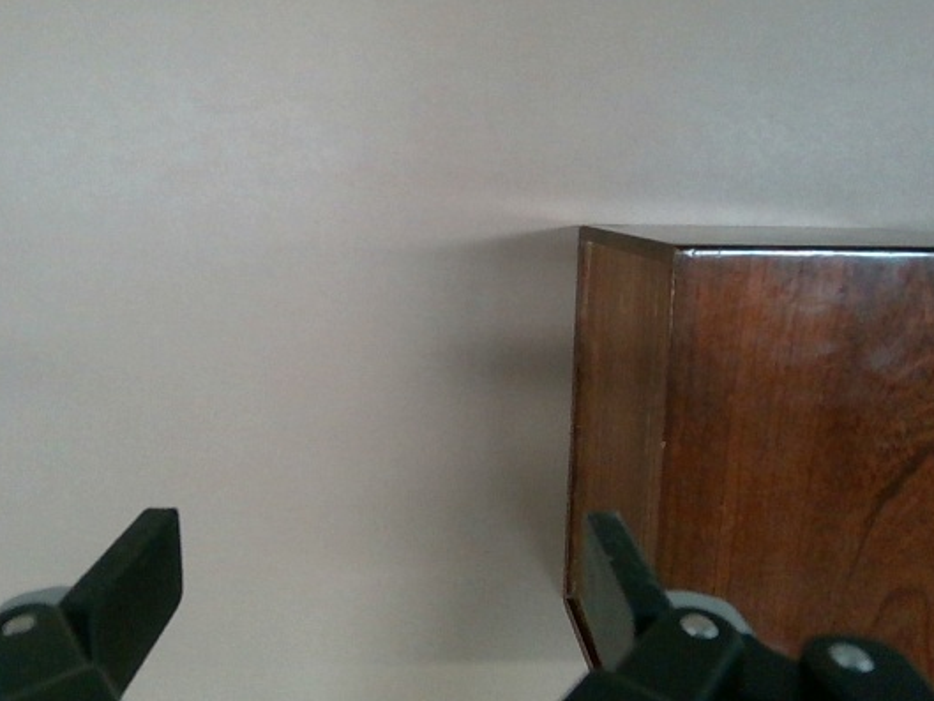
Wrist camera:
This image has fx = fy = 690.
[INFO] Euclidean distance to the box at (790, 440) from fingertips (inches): 12.5
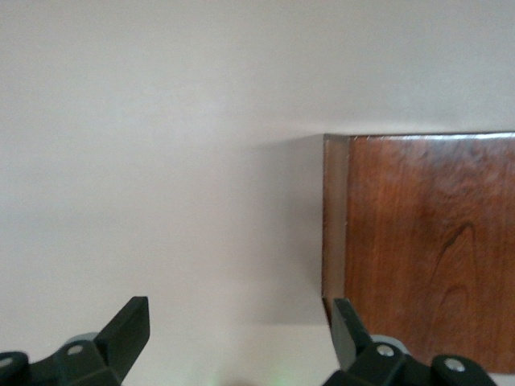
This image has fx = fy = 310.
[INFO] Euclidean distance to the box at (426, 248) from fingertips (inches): 13.3
